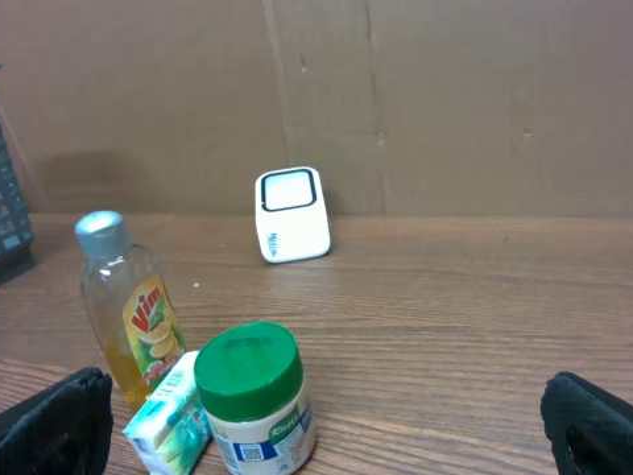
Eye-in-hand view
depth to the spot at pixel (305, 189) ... 22.6 inches
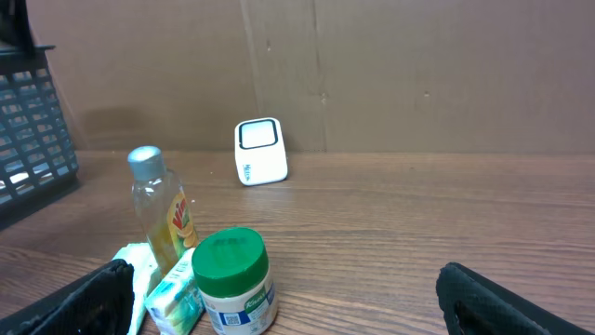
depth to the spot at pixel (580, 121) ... 19.3 inches
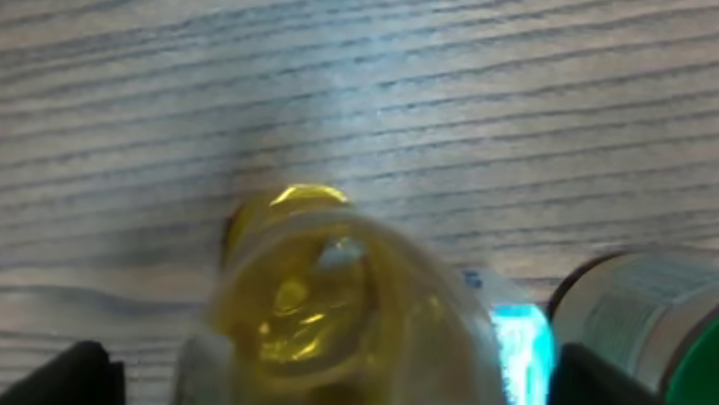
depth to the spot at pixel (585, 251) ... 8.3 inches
